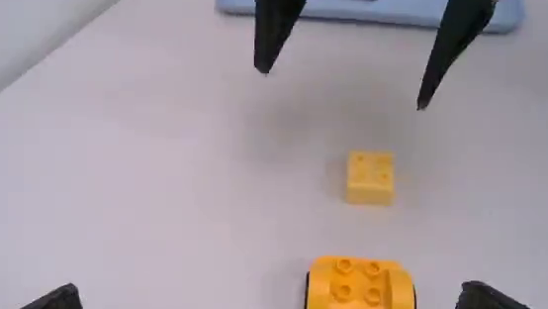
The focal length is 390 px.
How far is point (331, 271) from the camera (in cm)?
22.1
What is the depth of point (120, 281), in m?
0.254
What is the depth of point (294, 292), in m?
0.241
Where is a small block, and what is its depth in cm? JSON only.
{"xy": [370, 177], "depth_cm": 27.4}
